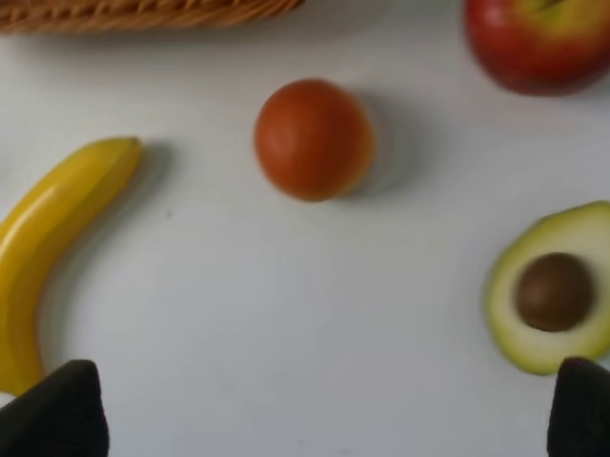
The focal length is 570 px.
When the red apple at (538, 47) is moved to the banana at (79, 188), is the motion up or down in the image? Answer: Down.
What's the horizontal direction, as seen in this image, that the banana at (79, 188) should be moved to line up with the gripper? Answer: Right.
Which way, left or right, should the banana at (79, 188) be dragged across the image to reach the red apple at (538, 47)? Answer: Right.
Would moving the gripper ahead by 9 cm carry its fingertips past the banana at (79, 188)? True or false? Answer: False.
